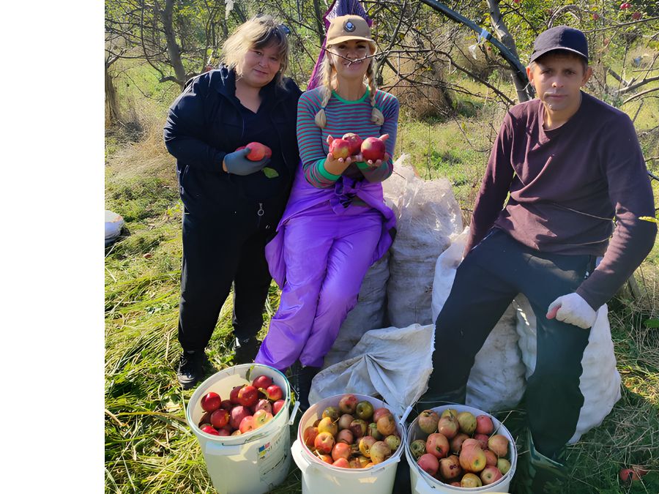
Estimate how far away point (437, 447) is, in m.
1.854
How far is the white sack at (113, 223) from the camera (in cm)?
421.5
